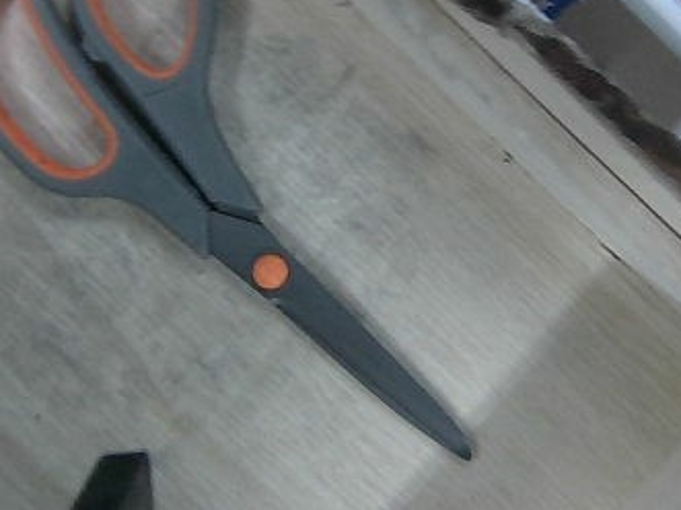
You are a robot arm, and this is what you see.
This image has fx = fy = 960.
The side offset from the fingertips to the scissors at 99,116 works out to nine centimetres left.
For the fingertips to be even with the scissors at 99,116, the arm must advance eleven centimetres.
In the wrist camera frame, the gripper points at the scissors at 99,116 by going up.
